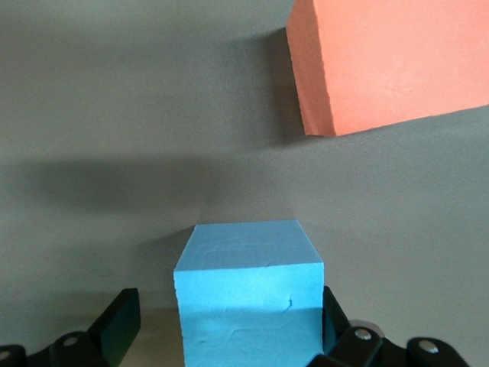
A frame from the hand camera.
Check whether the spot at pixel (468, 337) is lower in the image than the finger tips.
Yes

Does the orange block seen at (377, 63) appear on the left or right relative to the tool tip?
Right

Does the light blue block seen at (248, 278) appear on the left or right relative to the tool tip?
Right

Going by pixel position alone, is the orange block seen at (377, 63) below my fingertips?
No

